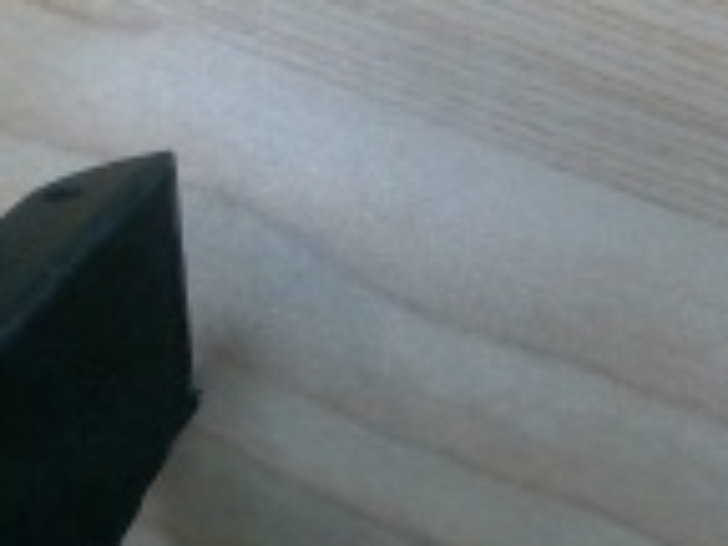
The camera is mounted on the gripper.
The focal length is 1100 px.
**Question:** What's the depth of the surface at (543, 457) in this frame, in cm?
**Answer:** 10.0 centimeters

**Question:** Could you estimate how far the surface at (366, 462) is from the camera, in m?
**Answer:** 0.101 meters

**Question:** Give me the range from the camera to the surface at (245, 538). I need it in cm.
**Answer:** 10.0 centimeters

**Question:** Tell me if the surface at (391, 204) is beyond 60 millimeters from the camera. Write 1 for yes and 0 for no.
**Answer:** 1

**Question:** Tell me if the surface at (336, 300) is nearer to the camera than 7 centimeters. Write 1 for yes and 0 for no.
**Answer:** 0

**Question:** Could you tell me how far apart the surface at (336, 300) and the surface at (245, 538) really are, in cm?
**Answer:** 2.3 centimeters

